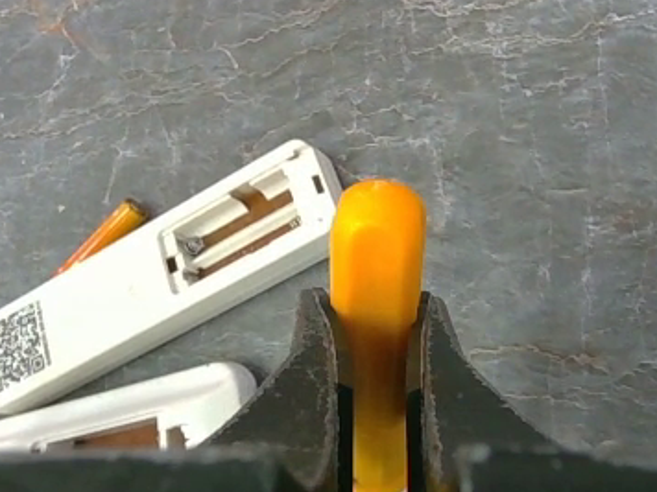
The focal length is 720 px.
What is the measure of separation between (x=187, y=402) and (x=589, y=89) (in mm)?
158

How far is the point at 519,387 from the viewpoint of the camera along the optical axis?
20.5cm

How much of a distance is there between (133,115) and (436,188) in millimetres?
134

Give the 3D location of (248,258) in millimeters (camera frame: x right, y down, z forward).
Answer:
(-25, 4, 230)

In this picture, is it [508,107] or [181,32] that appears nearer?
[508,107]

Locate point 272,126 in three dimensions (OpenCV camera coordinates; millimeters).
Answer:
(-20, -44, 263)

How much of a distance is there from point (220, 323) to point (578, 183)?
0.420ft

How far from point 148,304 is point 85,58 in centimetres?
13.0

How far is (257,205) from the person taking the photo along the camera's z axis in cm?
24.5

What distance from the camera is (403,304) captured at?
122 millimetres

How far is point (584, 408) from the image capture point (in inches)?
7.69

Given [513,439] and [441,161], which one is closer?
[513,439]

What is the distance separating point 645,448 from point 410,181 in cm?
10.6

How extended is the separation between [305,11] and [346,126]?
5.2 cm

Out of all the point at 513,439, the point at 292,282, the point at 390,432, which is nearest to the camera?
the point at 513,439

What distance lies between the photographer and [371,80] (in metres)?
0.25

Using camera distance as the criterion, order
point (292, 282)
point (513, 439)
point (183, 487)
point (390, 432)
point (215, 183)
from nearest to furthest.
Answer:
point (183, 487) < point (513, 439) < point (390, 432) < point (292, 282) < point (215, 183)

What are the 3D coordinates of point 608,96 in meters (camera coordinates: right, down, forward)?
(0.085, -0.045, 0.211)

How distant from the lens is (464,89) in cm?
23.3

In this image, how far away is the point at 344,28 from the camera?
25.9 centimetres

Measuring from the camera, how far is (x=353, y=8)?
0.849ft

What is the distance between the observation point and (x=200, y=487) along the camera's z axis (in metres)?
0.04

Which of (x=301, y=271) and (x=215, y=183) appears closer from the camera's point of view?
(x=301, y=271)
